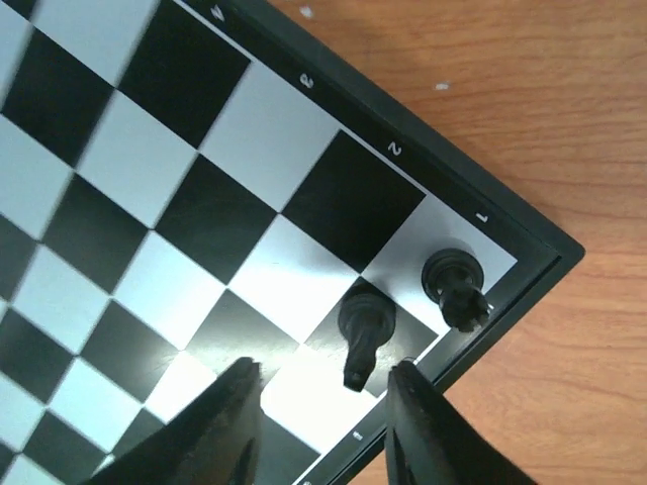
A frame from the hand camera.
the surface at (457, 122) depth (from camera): 5 inches
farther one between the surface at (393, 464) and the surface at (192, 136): the surface at (192, 136)
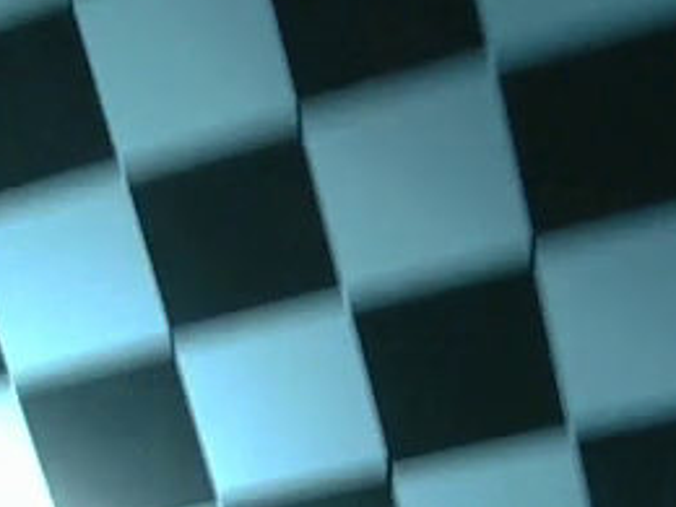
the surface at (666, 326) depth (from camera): 7 inches
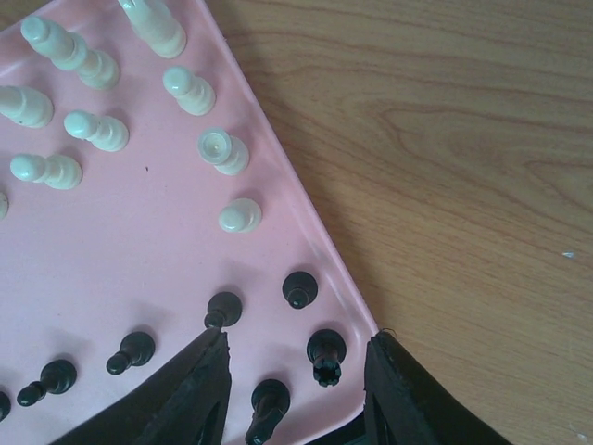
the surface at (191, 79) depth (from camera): 6 inches
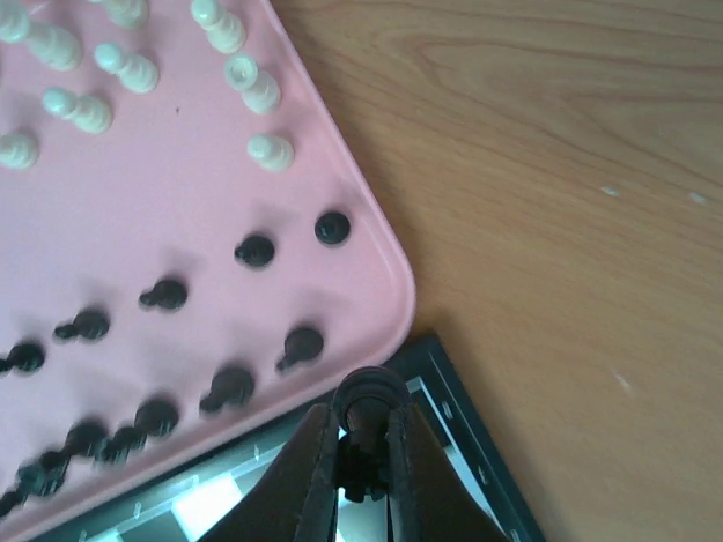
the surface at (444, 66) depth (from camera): 8 inches
